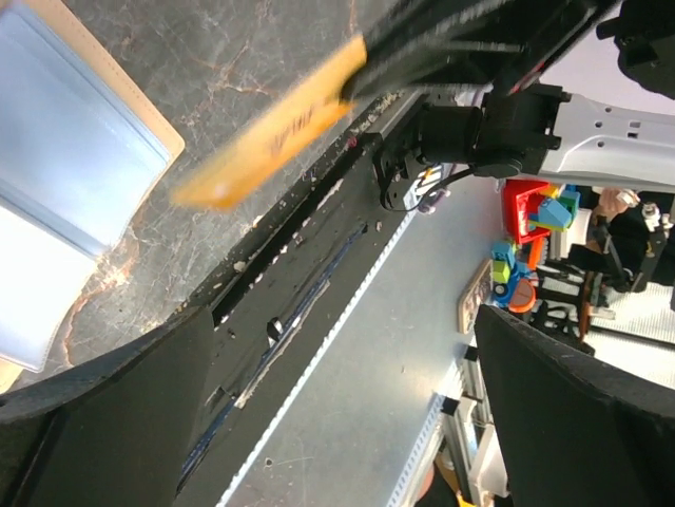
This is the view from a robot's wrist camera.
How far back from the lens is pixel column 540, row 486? About 9.7 centimetres.
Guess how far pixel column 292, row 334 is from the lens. Around 39.2 centimetres.
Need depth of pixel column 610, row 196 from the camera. About 131.1 centimetres from the camera.
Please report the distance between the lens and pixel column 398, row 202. Looks like 50.3 centimetres.
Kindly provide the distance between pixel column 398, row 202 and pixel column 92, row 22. ~34.0 centimetres
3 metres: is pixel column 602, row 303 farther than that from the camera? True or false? True
